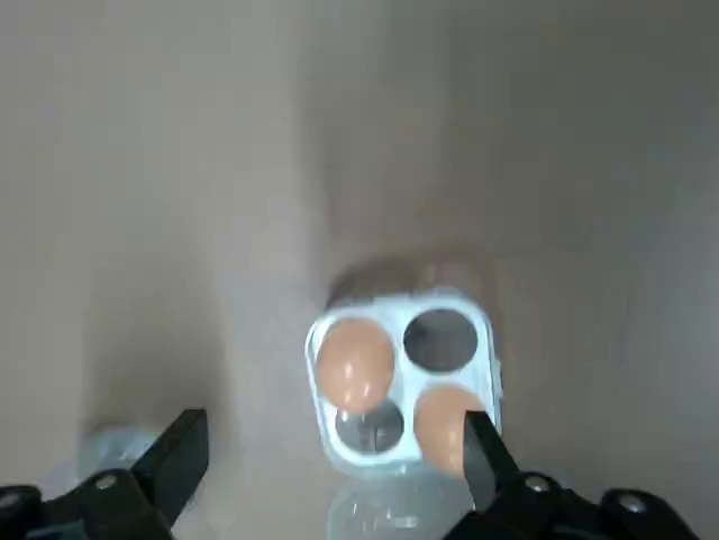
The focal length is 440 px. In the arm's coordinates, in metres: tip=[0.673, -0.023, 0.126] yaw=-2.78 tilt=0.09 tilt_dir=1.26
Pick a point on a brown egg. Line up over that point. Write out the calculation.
Brown egg: pixel (355, 359)
Where the gripper would land: (356, 343)
Offset right in the picture ≈ 0.001 m
Offset up in the picture ≈ -0.007 m
Picture right, in the arm's axes = (cos(yaw), sin(yaw)) = (cos(-2.78), sin(-2.78)) = (-0.935, -0.354)
Picture up, in the arm's axes = (-sin(yaw), cos(yaw)) = (0.354, -0.935)
Move = offset right × picture right + offset up × picture up = 0.001 × (-0.935, -0.354) + (-0.007) × (0.354, -0.935) = (-0.003, 0.006) m
Goal = tip + move = (0.673, -0.023) + (-0.003, 0.006) = (0.670, -0.017) m
Length of the move = √((-0.003)² + 0.006²) = 0.007 m
Already lined up (within 0.02 m)? 0.007 < 0.02, so yes
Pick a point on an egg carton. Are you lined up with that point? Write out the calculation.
Egg carton: pixel (373, 443)
Where the gripper would land: (356, 343)
Offset right in the picture ≈ 0.008 m
Offset up in the picture ≈ -0.069 m
Picture right, in the arm's axes = (cos(yaw), sin(yaw)) = (cos(-2.78), sin(-2.78)) = (-0.935, -0.354)
Picture up, in the arm's axes = (-sin(yaw), cos(yaw)) = (0.354, -0.935)
Move = offset right × picture right + offset up × picture up = 0.008 × (-0.935, -0.354) + (-0.069) × (0.354, -0.935) = (-0.032, 0.062) m
Goal = tip + move = (0.673, -0.023) + (-0.032, 0.062) = (0.641, 0.039) m
Length of the move = √((-0.032)² + 0.062²) = 0.070 m
Lined up (within 0.02 m)? 0.070 ≥ 0.02, so no
